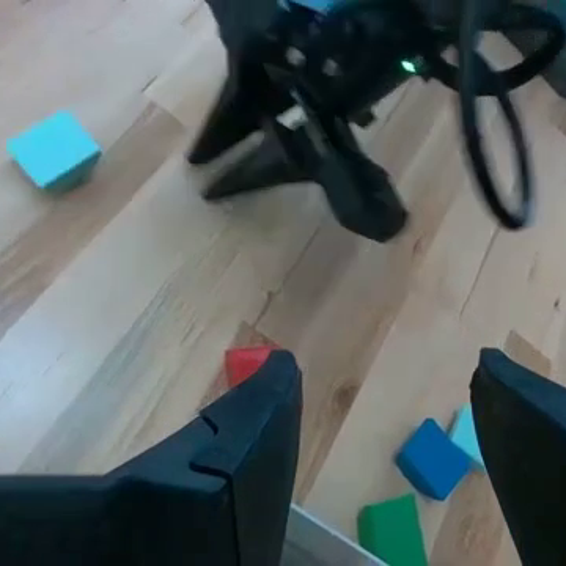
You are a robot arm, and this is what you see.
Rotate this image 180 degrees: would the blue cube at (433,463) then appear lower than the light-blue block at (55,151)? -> no
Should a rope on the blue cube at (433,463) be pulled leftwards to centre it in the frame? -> yes
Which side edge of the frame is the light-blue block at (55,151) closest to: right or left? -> left
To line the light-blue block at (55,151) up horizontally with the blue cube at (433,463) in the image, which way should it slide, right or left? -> right
